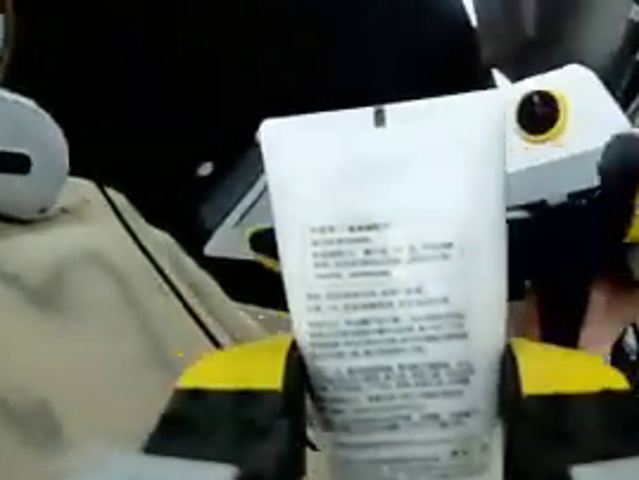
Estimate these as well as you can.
depth of the spot at pixel <459, 46> relative to the spot at pixel <290, 438>, how much more
Roughly is fine. Write numbers in words. Answer: Three hundred twenty-seven centimetres.
How far do you reckon the spot at pixel <583, 395> is from the spot at pixel <402, 357>? Roughly is fine. Write numbers in words. Answer: Four centimetres.
Need depth of the spot at pixel <383, 445> from the camera. Roughly is fine. Write numbers in words. Answer: Eleven centimetres.
Which of the spot at pixel <583, 395> or the spot at pixel <402, 357> is the shorter distance from the camera? Answer: The spot at pixel <583, 395>.
how much deeper in the frame is the spot at pixel <481, 283> than the spot at pixel <224, 478>
Roughly is fine. Write numbers in words. Answer: Three centimetres.
How distant is the spot at pixel <459, 46> from the spot at pixel <481, 283>? Roughly is fine. Write numbers in words. Answer: Three hundred sixty-eight centimetres.
